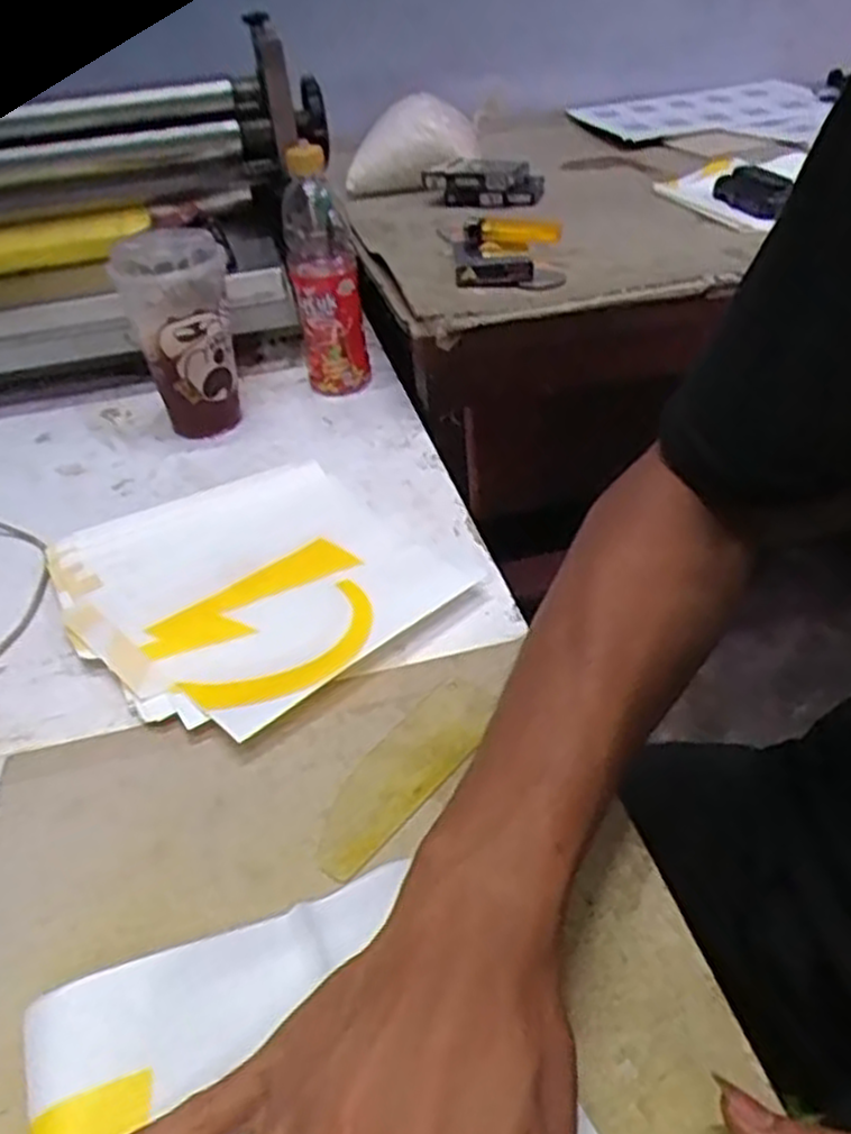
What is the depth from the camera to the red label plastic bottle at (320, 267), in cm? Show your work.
Opposite edges: (298, 141), (347, 394)
Physical size across the view ≈ 21.2 cm
Size in the image = √((347 − 298)² + (394 − 141)²) = 258 px
Focal length ≈ 870 px
Depth = focal length × physical size / size in the image = 870 × 21.2 / 258 = 71.5 cm
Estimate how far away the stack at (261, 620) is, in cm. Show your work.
Opposite edges: (141, 720), (410, 540)
Physical size across the view ≈ 19.9 cm
Size in the image = √((410 − 141)² + (720 − 540)²) = 324 px
Depth = focal length × physical size / size in the image = 870 × 19.9 / 324 = 53.4 cm
